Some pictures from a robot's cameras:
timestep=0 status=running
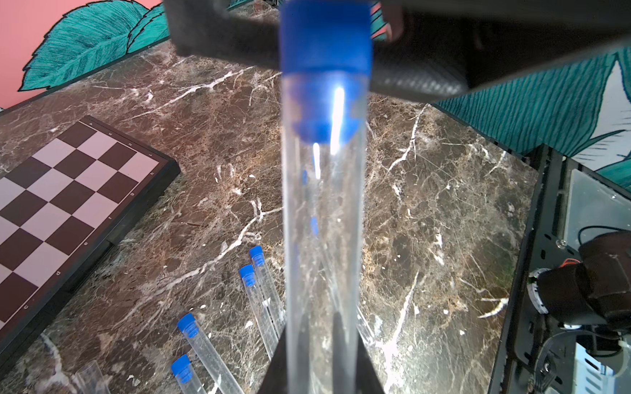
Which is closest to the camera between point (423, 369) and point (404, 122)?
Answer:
point (423, 369)
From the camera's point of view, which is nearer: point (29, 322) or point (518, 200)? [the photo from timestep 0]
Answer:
point (29, 322)
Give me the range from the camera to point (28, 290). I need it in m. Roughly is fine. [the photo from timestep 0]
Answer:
0.24
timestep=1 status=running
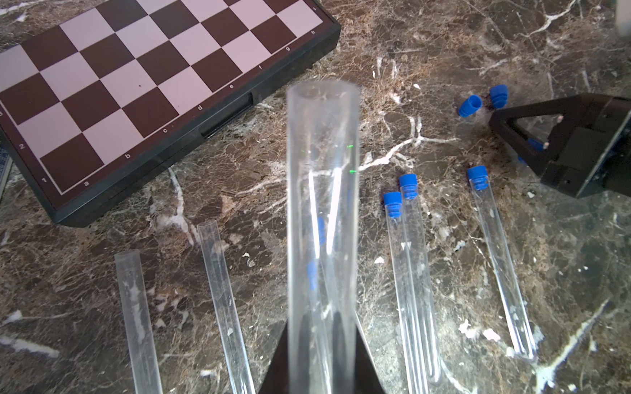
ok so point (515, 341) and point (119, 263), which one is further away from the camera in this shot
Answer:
point (515, 341)
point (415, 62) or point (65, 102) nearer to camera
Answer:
point (65, 102)
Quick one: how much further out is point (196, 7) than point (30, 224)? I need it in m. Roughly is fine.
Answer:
0.03
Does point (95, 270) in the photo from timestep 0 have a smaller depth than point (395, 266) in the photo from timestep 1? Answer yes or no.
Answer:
No.
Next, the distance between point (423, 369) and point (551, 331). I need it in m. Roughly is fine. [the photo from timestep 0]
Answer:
0.18
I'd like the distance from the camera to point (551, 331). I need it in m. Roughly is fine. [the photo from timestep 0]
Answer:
0.31
